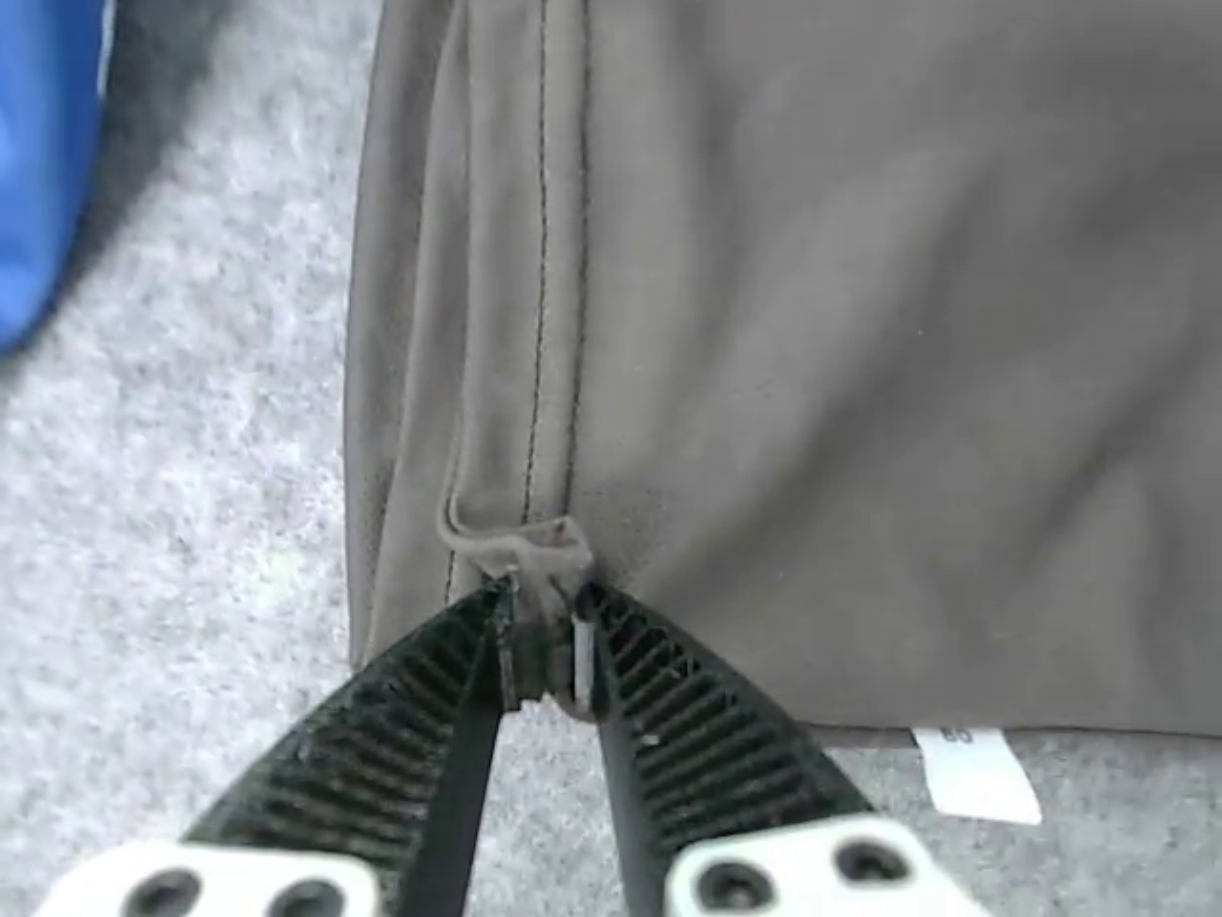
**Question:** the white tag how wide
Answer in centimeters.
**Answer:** 2.0 cm

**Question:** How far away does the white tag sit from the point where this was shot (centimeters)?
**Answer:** 16.0 cm

